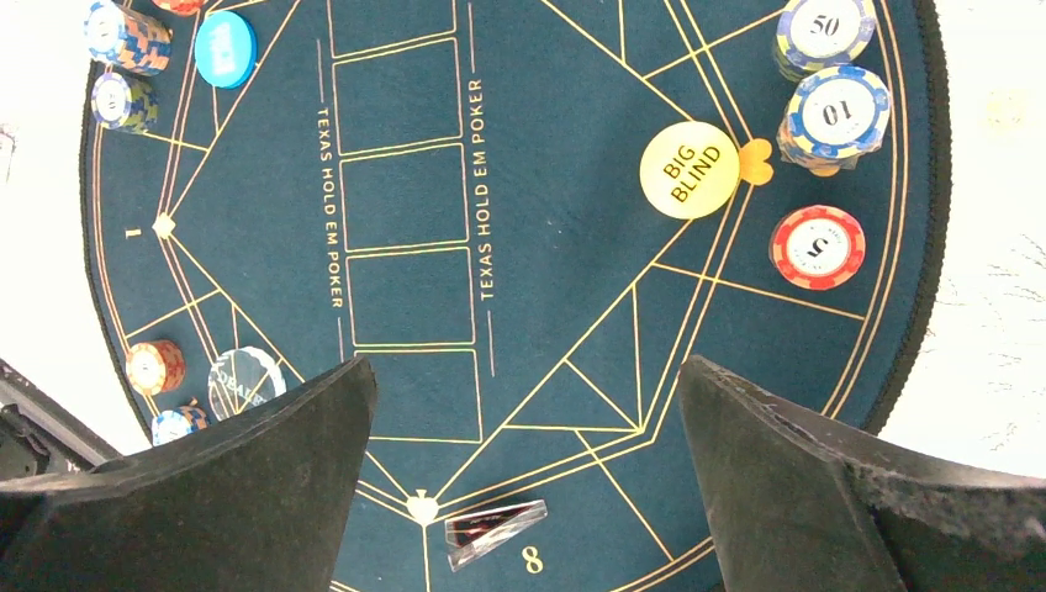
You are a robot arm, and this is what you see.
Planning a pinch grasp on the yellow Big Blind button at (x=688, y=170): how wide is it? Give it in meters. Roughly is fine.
Maybe 0.05 meters.
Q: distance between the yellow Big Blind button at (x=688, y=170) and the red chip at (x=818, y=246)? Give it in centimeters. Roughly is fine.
That's roughly 7 centimeters.
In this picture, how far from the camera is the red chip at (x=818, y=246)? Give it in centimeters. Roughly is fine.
Estimated at 25 centimeters.
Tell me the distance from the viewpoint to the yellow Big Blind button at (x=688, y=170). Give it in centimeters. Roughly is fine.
Around 28 centimeters.
